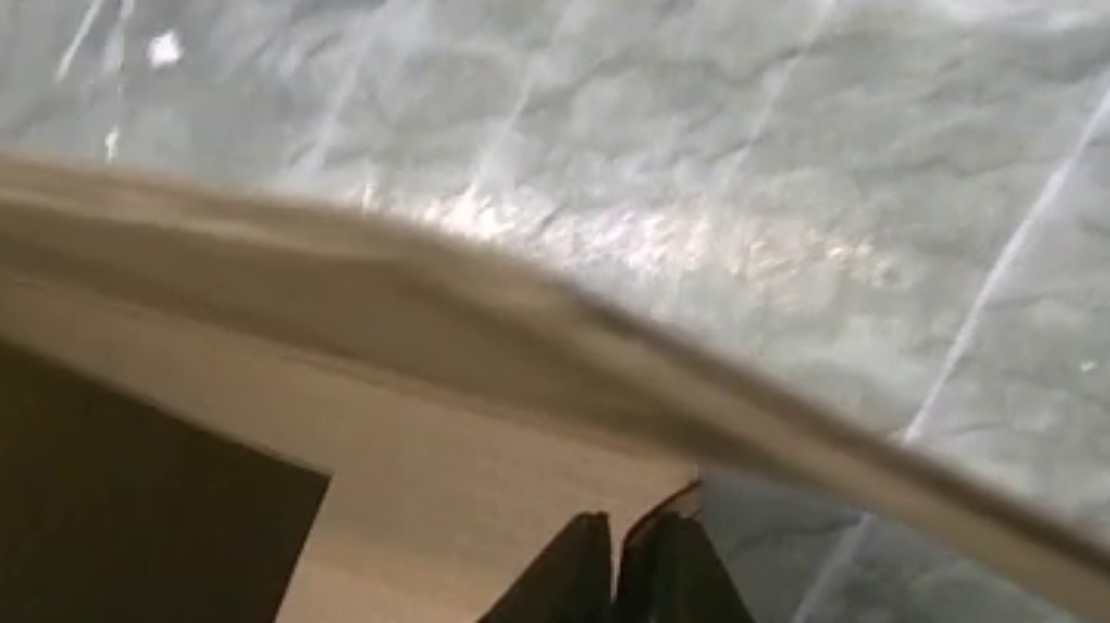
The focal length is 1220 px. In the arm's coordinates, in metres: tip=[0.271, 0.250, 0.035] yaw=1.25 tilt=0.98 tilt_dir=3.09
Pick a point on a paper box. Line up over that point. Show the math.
Paper box: pixel (404, 299)
Where the gripper would land: (696, 539)
Error right in the picture ≈ -0.051 m
Error up in the picture ≈ 0.037 m
Picture right, in the arm's axes = (cos(yaw), sin(yaw)) = (cos(1.25), sin(1.25)) = (0.315, 0.949)
Picture up, in the arm's axes = (-sin(yaw), cos(yaw)) = (-0.949, 0.315)
Move = error right × picture right + error up × picture up = -0.051 × (0.315, 0.949) + 0.037 × (-0.949, 0.315) = (-0.051, -0.037) m
Target = tip + move = (0.271, 0.250) + (-0.051, -0.037) = (0.220, 0.213) m
Length of the move = √((-0.051)² + (-0.037)²) = 0.063 m
Lined up before the move (within 0.02 m)? 0.063 ≥ 0.02, so no
